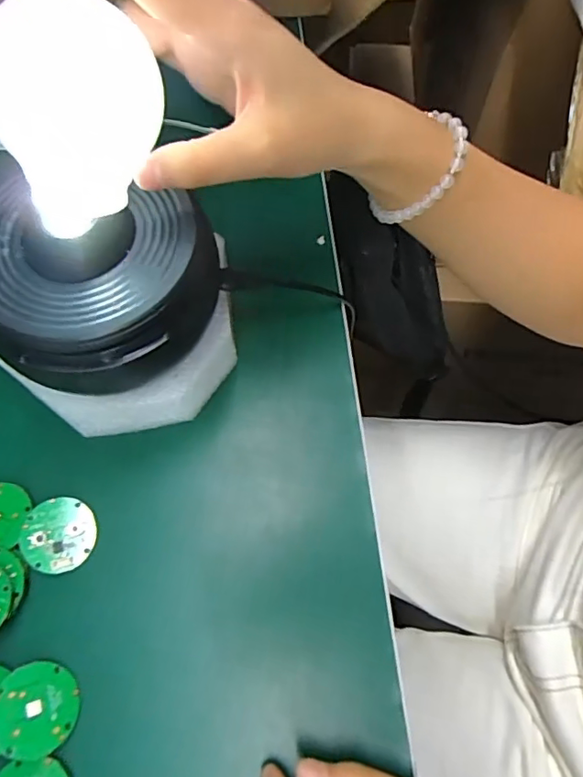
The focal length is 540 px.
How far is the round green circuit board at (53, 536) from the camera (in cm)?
26.5
